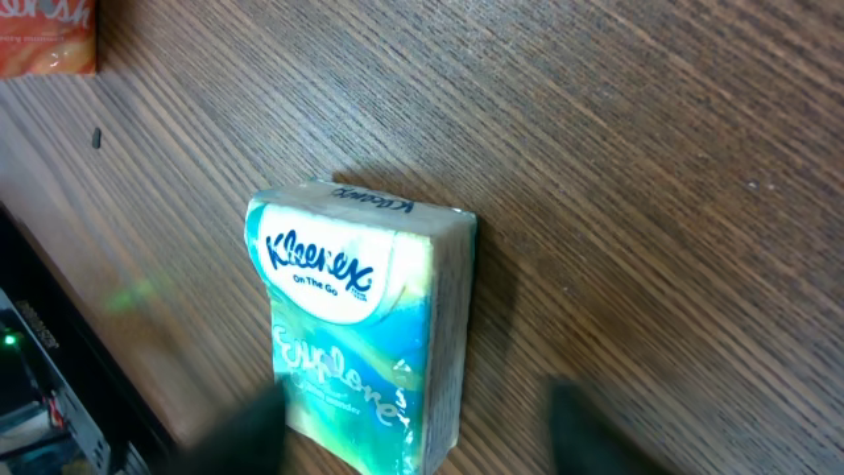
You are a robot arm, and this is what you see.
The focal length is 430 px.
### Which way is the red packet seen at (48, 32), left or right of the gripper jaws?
From what I can see, left.

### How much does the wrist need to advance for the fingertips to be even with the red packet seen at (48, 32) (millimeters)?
93 mm more.

